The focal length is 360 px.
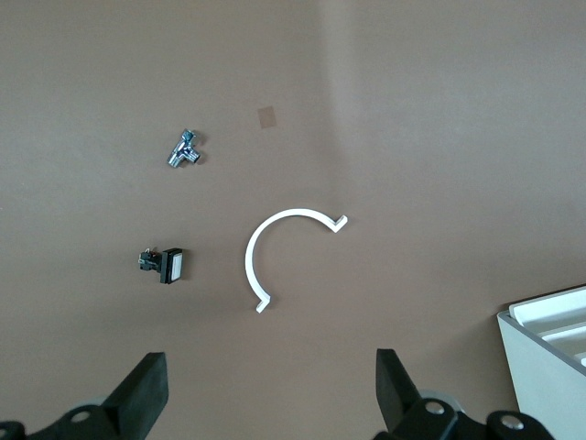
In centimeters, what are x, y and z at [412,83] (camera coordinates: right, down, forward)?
(17.2, -20.7, 52.1)

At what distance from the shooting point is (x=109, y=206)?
55.4 cm

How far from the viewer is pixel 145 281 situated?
22.39 inches

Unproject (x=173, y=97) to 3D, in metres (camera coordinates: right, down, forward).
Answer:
(-0.184, -0.190, 0.530)

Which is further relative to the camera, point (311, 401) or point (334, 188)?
point (311, 401)

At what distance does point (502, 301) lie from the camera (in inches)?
22.09

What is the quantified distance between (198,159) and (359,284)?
31.7 cm

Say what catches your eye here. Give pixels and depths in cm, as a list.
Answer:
- small black switch (168, 267): 53.2 cm
- white curved strip (256, 234): 54.6 cm

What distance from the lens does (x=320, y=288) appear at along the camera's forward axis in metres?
0.565

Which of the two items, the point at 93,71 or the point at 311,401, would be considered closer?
the point at 93,71

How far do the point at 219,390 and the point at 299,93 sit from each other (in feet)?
1.623

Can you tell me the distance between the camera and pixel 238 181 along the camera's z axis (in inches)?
21.46

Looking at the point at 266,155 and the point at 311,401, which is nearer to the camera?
the point at 266,155

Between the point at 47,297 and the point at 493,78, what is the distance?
0.777m

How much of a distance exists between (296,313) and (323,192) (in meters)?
0.198

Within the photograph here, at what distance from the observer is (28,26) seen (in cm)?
52.0

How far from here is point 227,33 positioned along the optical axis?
1.695 feet

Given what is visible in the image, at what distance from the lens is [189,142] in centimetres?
52.7
